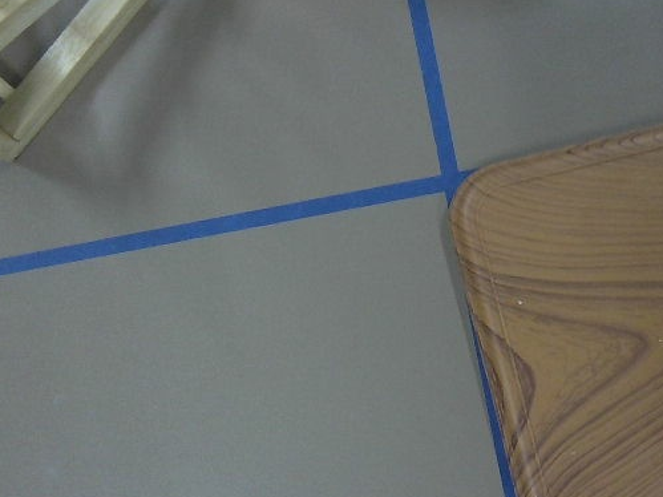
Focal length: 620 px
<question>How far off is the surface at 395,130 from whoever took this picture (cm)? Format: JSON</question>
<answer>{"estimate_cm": 35.8}</answer>
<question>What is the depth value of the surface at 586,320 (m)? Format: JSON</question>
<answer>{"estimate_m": 0.332}</answer>
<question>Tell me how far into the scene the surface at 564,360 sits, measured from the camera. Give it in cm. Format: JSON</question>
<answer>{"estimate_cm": 33.3}</answer>
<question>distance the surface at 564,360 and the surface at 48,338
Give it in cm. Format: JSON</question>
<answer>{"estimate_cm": 29.7}</answer>
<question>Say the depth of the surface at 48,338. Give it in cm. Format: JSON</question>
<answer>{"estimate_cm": 37.1}</answer>
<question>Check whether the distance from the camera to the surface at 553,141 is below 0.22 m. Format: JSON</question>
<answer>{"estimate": false}</answer>
